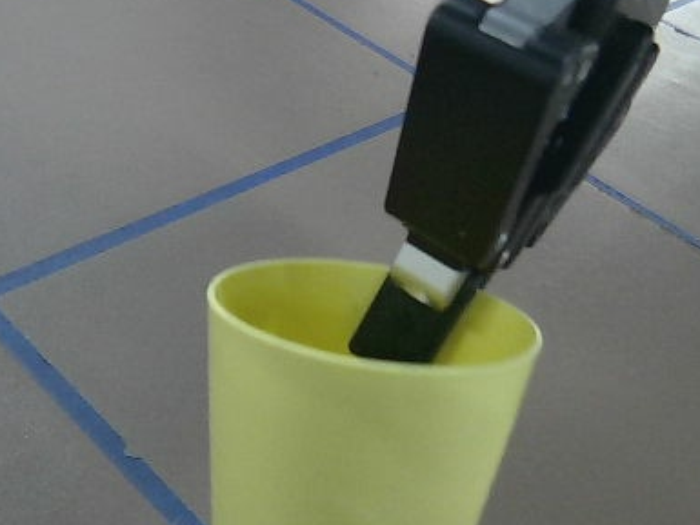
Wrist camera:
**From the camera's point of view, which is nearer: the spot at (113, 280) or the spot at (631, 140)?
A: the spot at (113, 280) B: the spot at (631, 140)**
A

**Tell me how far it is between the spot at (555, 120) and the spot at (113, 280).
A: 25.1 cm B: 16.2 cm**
A

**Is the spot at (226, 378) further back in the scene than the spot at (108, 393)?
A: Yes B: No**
B

